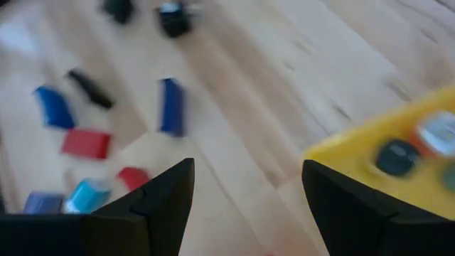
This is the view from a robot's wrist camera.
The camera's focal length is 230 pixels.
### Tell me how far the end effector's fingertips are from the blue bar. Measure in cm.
16.8

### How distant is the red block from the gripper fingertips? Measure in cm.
26.5

